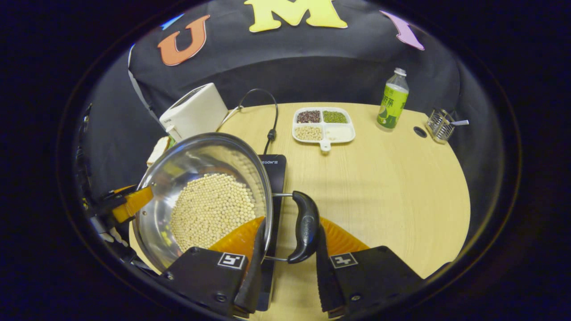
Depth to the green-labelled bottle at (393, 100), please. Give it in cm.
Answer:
23.8
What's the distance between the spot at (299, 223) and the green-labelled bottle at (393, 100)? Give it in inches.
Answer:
14.2
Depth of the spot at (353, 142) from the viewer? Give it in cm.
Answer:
31.7
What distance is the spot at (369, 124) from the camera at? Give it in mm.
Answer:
350
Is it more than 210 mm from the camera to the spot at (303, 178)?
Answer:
yep
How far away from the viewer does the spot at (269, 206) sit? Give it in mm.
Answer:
123
